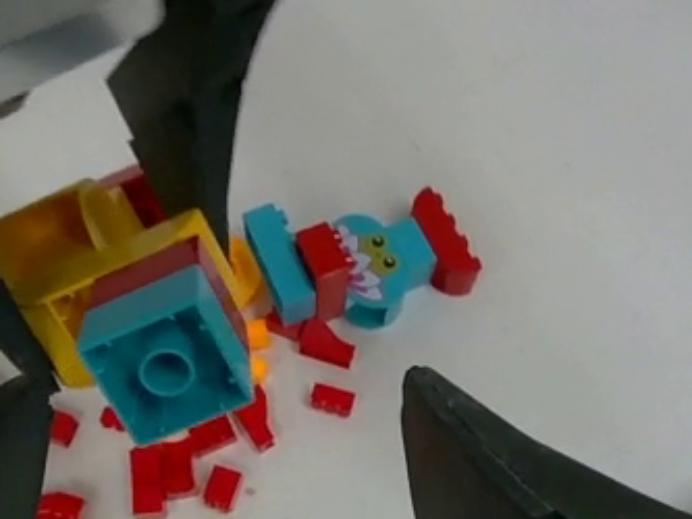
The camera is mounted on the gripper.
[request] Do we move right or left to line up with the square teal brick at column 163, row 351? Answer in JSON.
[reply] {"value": "left"}
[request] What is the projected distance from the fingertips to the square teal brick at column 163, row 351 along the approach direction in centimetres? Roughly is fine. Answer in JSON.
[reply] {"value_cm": 3}
